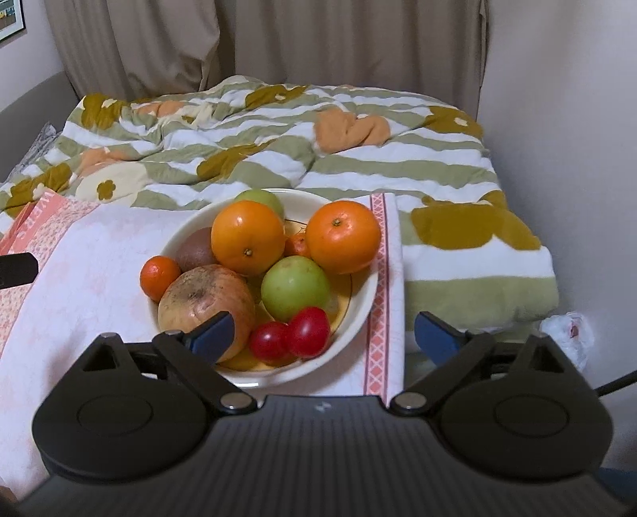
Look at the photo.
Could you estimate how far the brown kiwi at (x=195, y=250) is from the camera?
24.0 cm
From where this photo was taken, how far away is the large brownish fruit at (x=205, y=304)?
17.7 cm
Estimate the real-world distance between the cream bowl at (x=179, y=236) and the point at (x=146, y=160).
69.3 cm
